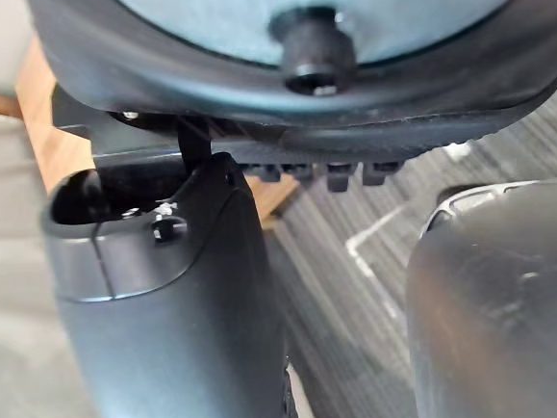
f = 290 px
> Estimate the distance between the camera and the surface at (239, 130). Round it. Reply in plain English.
About 3 inches.
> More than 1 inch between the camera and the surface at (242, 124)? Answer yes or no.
Yes
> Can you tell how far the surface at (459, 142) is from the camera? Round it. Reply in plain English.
I'd estimate 3 inches.
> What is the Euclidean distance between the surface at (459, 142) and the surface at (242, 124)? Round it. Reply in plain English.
About 2 inches, straight-line.
